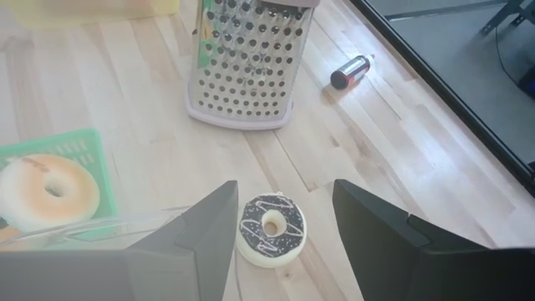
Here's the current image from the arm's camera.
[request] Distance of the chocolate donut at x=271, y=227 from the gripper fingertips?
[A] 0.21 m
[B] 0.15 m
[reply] A
